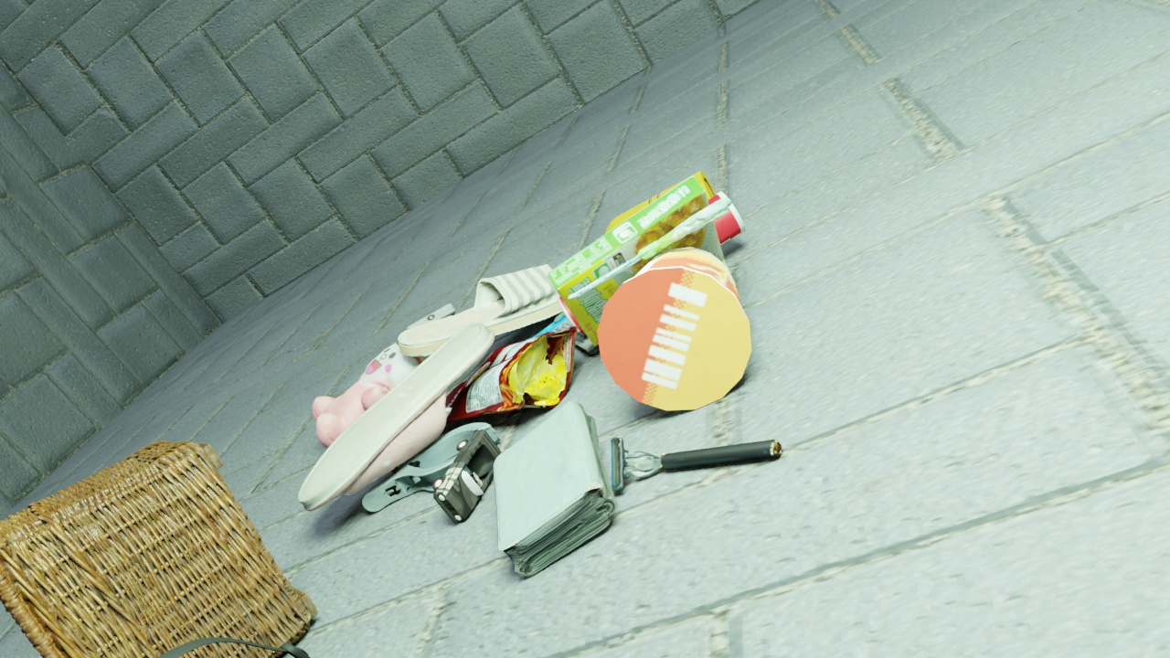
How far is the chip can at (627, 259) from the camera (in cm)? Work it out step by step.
Edge pixels: (567, 311), (730, 200)
Real span across the view ~ 21.8 cm
Apparent span = sqrt((730 - 567)**2 + (311 - 200)**2) = 197 px
Focal length ~ 840 px
Depth = focal length * real span / apparent span = 840 * 21.8 / 197 = 93.0 cm
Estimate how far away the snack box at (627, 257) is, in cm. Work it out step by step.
Edge pixels: (566, 313), (729, 199)
Real span across the view ~ 19.8 cm
Apparent span = sqrt((729 - 566)**2 + (313 - 199)**2) = 199 px
Depth = focal length * real span / apparent span = 840 * 19.8 / 199 = 83.6 cm
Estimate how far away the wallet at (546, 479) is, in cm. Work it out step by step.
Edge pixels: (578, 403), (521, 577)
Real span across the view ~ 14.6 cm
Apparent span = sqrt((578 - 521)**2 + (577 - 403)**2) = 183 px
Depth = focal length * real span / apparent span = 840 * 14.6 / 183 = 67.0 cm
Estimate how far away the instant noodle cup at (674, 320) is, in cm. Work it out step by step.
Edge pixels: (676, 249), (676, 411)
Real span across the view ~ 14.2 cm
Apparent span = 411 - 249 = 162 px
Depth = focal length * real span / apparent span = 840 * 14.2 / 162 = 73.6 cm
